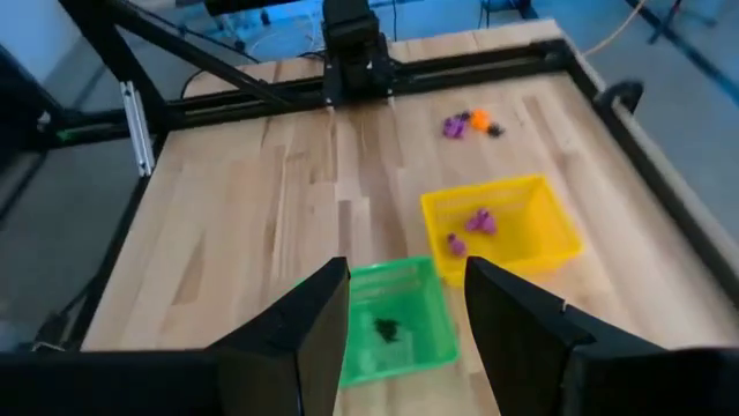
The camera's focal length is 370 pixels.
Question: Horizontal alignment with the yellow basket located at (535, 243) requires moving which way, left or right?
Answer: Right, I think.

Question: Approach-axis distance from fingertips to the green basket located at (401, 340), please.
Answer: 0.228 m ahead.

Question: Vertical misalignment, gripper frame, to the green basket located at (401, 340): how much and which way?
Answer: The green basket located at (401, 340) is 0.218 m down.

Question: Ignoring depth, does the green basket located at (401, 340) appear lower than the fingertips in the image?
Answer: Yes.

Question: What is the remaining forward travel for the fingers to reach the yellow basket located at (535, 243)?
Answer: 0.313 m forward.

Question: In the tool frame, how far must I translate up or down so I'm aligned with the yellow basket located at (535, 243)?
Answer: The TCP, moving up or down in the gripper's frame to center on the yellow basket located at (535, 243), needs to go 0.145 m down.

